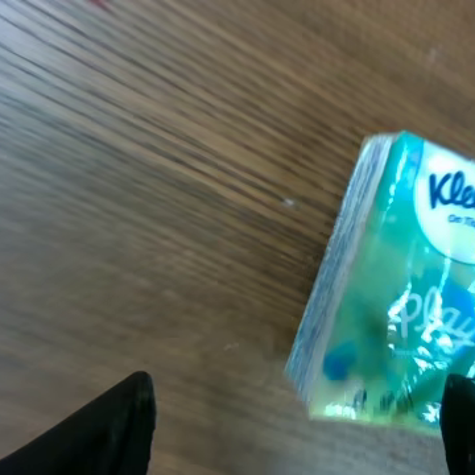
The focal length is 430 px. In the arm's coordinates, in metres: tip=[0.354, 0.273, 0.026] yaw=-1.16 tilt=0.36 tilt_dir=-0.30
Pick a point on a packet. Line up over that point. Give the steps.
Packet: at (441, 224)
Going straight down, the gripper lands at: (269, 332)
Gap right in the image ≈ 0.035 m
Gap up in the image ≈ 0.036 m
Image right, in the arm's axes = (cos(yaw), sin(yaw)) = (cos(-1.16), sin(-1.16)) = (0.399, -0.917)
Image up, in the arm's axes = (-sin(yaw), cos(yaw)) = (0.917, 0.399)
Move = gap right · image right + gap up · image up = 0.035 · (0.399, -0.917) + 0.036 · (0.917, 0.399) = (0.047, -0.018) m
New position = tip + move = (0.354, 0.273) + (0.047, -0.018) = (0.401, 0.255) m
Length of the move = √(0.047² + (-0.018)²) = 0.050 m
Already lined up (within 0.02 m)? 0.050 ≥ 0.02, so no
